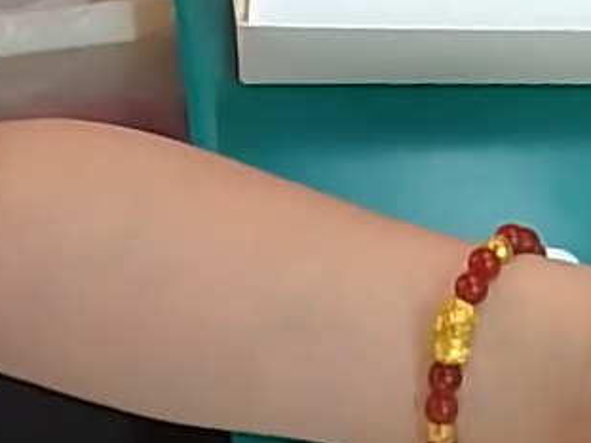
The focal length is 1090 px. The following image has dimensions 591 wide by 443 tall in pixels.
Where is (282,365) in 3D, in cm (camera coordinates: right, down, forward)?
(-0.3, 3.7, 29.1)

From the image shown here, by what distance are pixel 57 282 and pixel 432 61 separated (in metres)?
0.14

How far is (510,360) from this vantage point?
250 mm

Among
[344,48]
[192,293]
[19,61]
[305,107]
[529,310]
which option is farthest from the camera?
[19,61]

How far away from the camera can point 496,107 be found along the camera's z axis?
1.280ft

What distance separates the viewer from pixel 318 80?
14.91 inches

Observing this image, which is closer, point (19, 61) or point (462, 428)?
point (462, 428)

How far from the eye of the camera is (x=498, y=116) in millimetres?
395

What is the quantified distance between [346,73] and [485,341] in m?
0.15

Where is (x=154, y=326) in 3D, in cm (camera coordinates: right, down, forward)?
(-3.8, 2.8, 30.4)

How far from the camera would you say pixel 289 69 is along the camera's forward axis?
372 mm

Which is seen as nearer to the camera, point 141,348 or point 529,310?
point 529,310

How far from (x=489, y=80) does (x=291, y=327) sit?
5.52 inches

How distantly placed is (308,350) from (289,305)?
1.4 cm

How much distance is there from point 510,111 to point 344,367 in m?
0.15

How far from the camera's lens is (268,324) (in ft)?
0.94

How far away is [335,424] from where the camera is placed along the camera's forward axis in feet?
0.96

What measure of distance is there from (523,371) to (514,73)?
0.495 ft

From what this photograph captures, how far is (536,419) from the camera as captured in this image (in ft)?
0.82

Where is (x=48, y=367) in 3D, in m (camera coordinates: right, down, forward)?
(-0.073, 0.043, 0.337)

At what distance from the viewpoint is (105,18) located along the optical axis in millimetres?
489

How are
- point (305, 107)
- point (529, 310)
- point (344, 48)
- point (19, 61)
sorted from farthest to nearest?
point (19, 61) → point (305, 107) → point (344, 48) → point (529, 310)

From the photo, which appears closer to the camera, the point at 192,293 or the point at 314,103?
the point at 192,293
